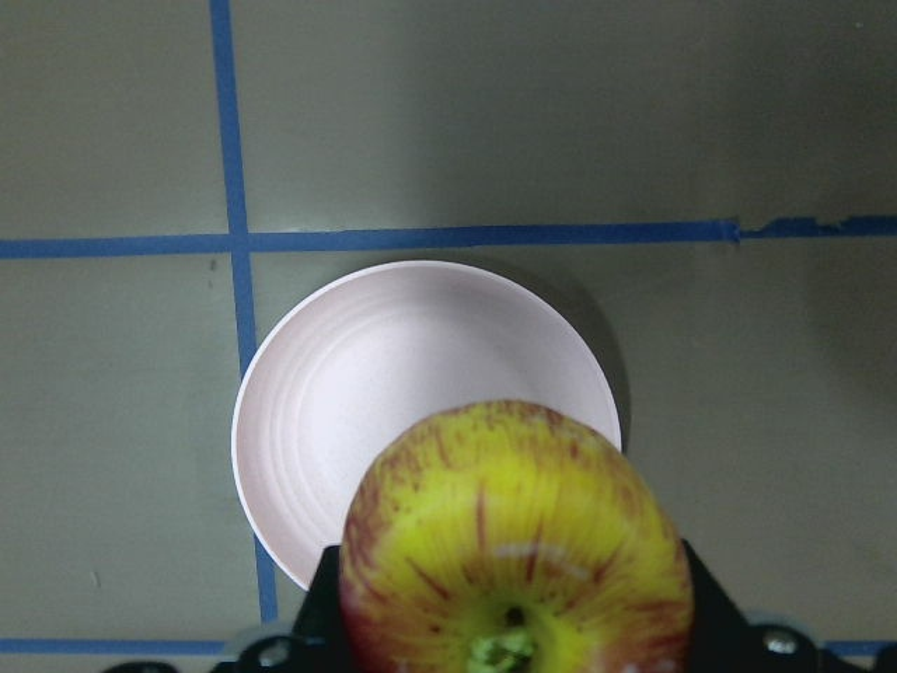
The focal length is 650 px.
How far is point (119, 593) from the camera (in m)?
0.385
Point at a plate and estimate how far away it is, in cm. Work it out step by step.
Position in the image: (402, 342)
Opposite edges: (235, 473), (567, 322)
Apparent span = √((567 - 235)² + (473 - 322)²) = 365 px
Physical span ≈ 18.8 cm
Depth = focal length × physical span / apparent span = 650 × 18.8 / 365 = 33.5 cm
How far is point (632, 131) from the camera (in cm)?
32.5
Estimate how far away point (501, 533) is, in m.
0.117
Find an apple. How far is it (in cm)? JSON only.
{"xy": [509, 546], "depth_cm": 11.7}
